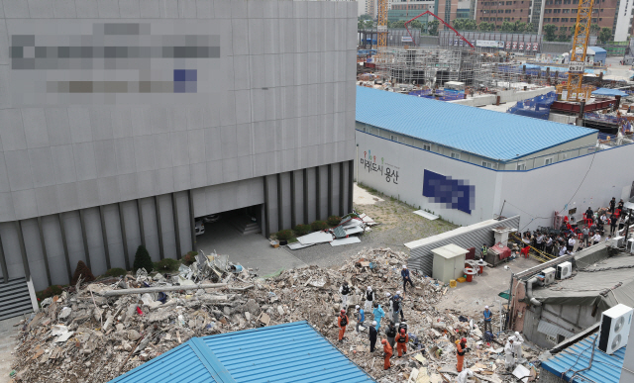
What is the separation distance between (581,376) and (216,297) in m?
11.8

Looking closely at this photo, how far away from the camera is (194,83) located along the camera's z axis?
2217 centimetres

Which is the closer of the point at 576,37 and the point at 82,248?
the point at 82,248

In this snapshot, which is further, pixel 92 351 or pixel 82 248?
pixel 82 248

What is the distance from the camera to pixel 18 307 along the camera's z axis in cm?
1972

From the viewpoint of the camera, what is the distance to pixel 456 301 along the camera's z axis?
21.0m

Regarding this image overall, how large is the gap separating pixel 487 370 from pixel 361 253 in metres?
9.01

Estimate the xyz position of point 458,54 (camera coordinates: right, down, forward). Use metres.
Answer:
(17.94, -17.37, 64.38)

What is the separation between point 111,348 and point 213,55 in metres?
12.8

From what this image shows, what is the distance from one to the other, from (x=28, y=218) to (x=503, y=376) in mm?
18213

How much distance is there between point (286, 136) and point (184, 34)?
6.96 m

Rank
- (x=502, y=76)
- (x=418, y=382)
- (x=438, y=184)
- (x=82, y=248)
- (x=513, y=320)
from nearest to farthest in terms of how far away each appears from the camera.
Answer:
(x=418, y=382), (x=513, y=320), (x=82, y=248), (x=438, y=184), (x=502, y=76)

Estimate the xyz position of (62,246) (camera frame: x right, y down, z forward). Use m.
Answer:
(-10.59, 2.31, 21.11)

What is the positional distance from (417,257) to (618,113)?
40920 millimetres

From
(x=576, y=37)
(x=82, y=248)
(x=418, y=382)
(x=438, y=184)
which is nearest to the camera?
(x=418, y=382)

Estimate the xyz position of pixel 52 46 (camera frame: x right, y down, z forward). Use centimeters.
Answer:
(-996, -548, 1905)

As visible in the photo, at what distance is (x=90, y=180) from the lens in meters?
20.9

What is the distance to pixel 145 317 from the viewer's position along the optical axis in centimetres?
1725

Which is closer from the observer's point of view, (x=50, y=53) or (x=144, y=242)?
(x=50, y=53)

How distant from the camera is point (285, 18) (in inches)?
942

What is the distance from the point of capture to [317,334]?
14.7 meters

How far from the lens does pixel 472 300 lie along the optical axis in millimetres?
21125

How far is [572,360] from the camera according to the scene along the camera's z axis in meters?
12.9
